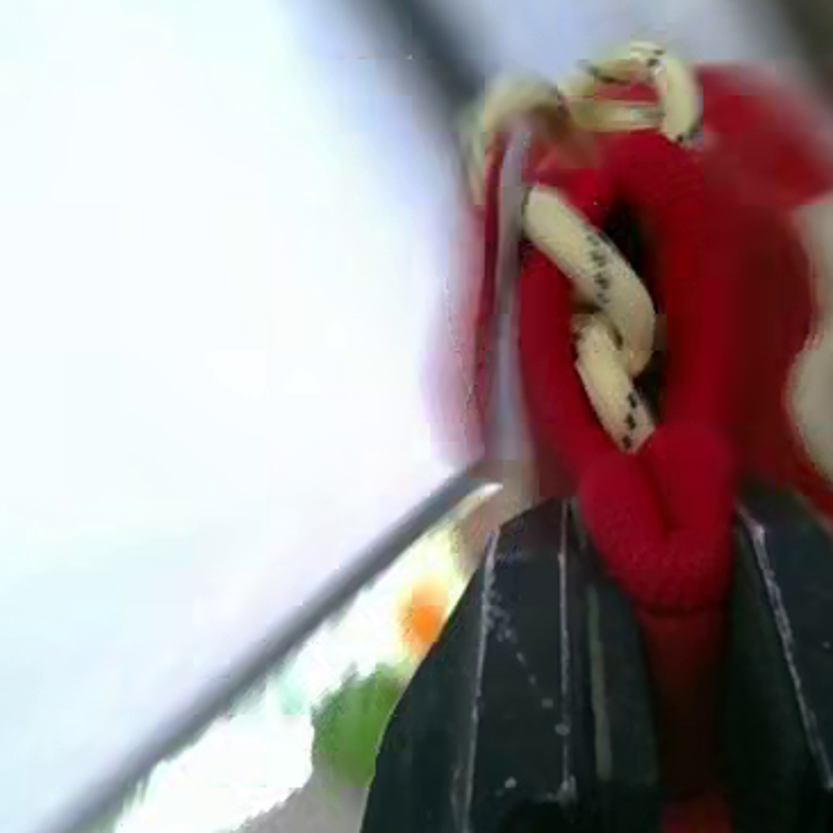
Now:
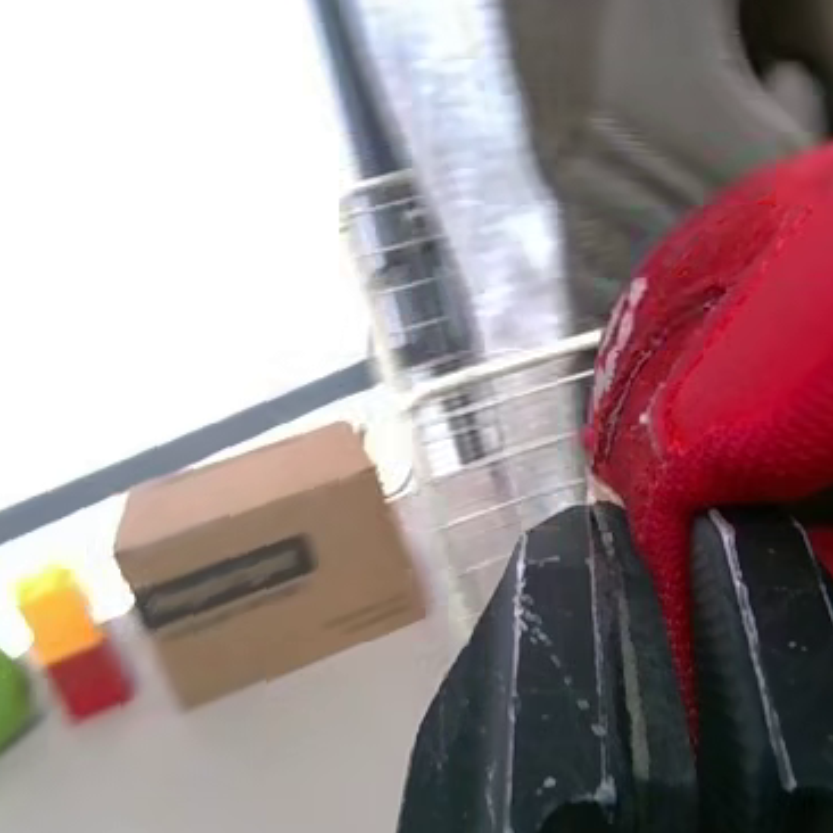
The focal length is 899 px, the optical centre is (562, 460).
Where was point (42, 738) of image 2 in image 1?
hidden
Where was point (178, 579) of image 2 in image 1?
hidden
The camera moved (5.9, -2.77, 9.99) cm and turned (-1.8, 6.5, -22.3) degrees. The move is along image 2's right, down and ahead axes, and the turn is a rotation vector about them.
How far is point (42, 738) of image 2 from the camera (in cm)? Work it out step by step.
Same point in image 1: hidden, so can't triangulate
Estimated depth ≈ 50.7 cm
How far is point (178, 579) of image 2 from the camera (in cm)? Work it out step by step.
Same point in image 1: hidden, so can't triangulate
Estimated depth ≈ 44.9 cm
